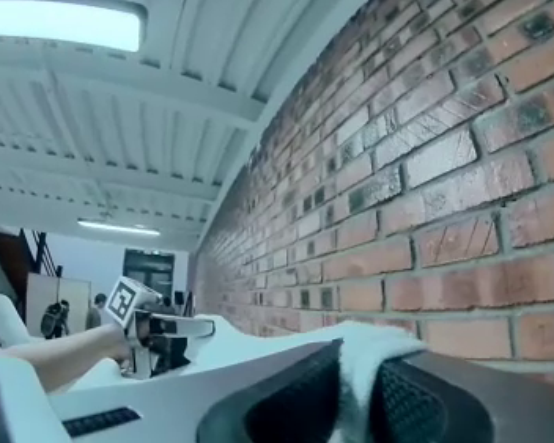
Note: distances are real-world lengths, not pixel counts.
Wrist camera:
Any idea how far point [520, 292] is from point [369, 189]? 29.6 cm
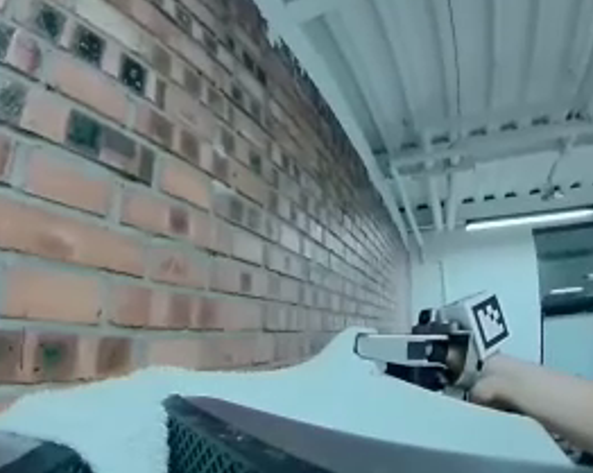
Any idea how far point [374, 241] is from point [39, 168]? 182.7 cm
